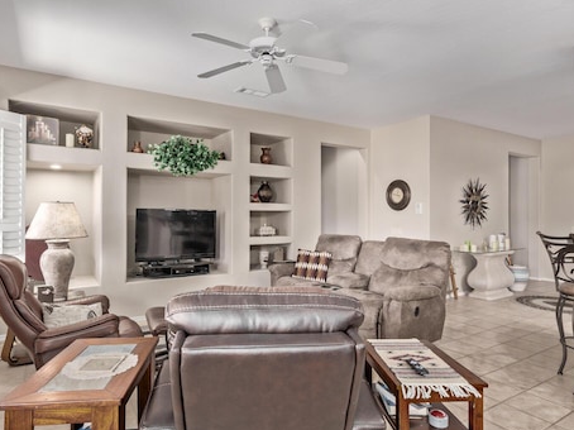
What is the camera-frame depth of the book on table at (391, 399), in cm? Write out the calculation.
Opposite edges: (374, 388), (427, 414)
True span across the view: about 25.4 cm
Span in the image = sqrt((427 - 374)^2 + (414 - 388)^2) = 59 px
Focal length: about 400 px
Depth = focal length * true span / span in the image = 400 * 25.4 / 59 = 172.2 cm
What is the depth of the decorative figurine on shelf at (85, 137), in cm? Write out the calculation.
Opposite edges: (84, 124), (84, 147)
True span across the view: about 25.8 cm
Span in the image = 147 - 124 = 23 px
Depth = focal length * true span / span in the image = 400 * 25.8 / 23 = 448.7 cm
